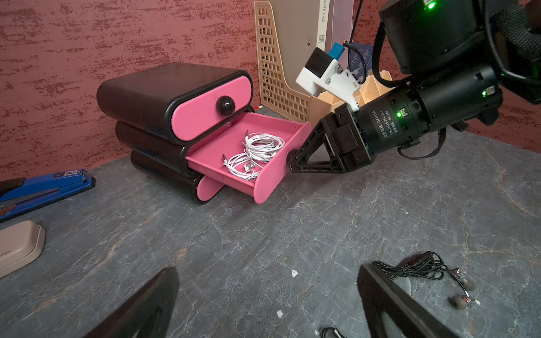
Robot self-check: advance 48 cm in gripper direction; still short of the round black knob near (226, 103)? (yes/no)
no
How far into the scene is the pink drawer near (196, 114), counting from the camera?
28 cm
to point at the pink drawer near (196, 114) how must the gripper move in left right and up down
left: 10 cm, then up: 3 cm
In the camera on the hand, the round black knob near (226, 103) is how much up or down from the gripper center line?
up: 4 cm
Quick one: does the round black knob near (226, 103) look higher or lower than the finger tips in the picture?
higher
